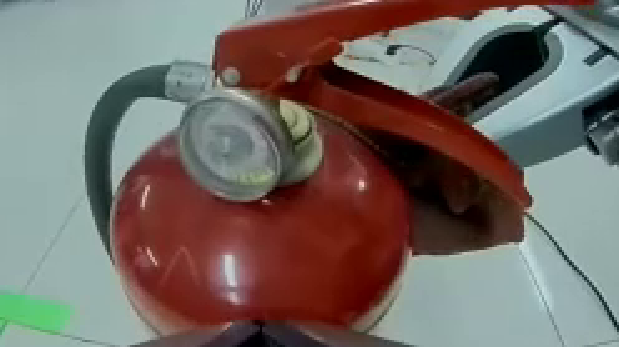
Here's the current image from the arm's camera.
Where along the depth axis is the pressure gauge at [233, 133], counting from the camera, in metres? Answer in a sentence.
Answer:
Relative to the camera, the pressure gauge at [233, 133] sits at a depth of 0.109 m.
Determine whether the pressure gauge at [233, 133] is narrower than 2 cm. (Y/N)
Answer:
N
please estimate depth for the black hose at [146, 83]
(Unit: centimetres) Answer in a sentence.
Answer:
Looking through the camera, the black hose at [146, 83] is about 14.4 cm away.
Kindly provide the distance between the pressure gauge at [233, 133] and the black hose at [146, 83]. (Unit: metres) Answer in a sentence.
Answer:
Between the pressure gauge at [233, 133] and the black hose at [146, 83], the distance is 0.054 m.
